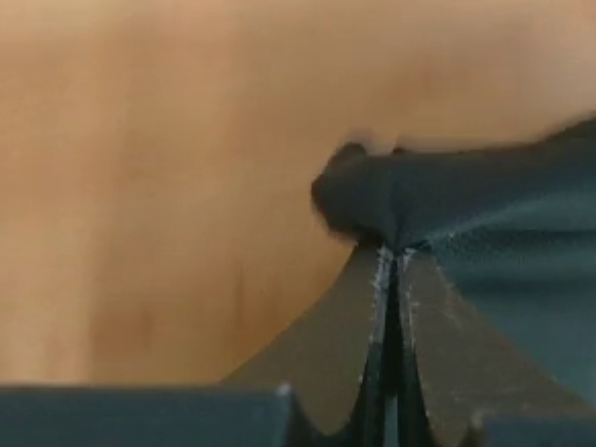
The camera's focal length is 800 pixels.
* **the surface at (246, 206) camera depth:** 340 mm
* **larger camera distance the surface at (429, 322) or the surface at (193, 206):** The surface at (193, 206)
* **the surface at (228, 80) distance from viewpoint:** 325 mm
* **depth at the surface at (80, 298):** 315 mm
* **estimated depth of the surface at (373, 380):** 84 mm
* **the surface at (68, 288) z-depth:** 312 mm
